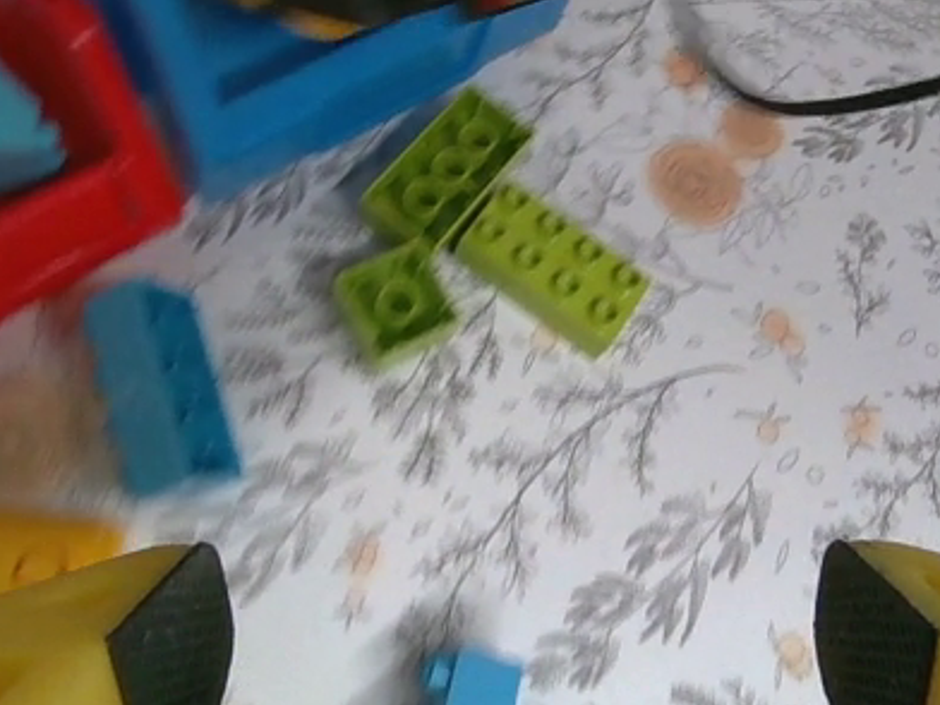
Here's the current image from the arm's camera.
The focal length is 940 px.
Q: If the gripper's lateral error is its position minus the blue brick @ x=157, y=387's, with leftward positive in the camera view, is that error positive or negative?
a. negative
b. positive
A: a
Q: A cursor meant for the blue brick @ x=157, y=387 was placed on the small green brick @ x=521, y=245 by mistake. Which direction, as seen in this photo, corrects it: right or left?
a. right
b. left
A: b
